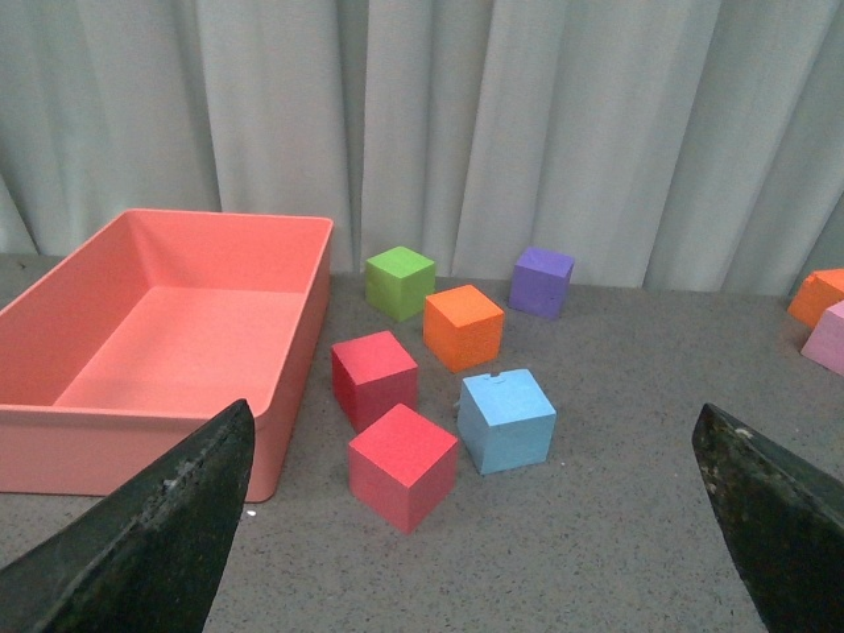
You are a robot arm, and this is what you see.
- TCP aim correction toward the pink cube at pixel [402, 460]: left: 2.3 centimeters, down: 20.6 centimeters
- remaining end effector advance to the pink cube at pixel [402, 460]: 19.9 centimeters
